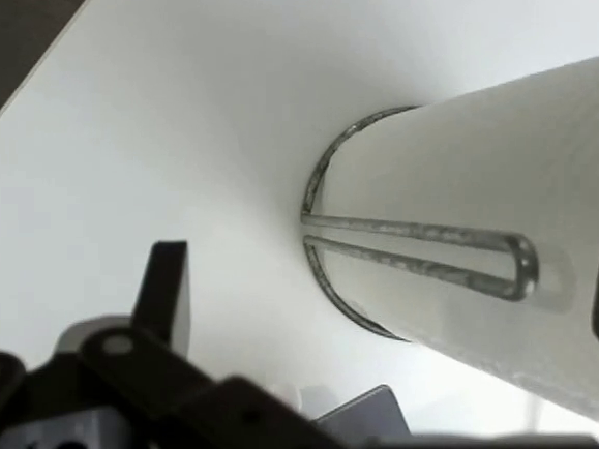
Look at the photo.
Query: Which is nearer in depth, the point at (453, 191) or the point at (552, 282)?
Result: The point at (552, 282).
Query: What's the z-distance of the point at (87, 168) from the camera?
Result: Roughly 38.3 cm.
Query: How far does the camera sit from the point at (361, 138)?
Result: Roughly 37.1 cm.
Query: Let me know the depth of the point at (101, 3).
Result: Roughly 38.0 cm.
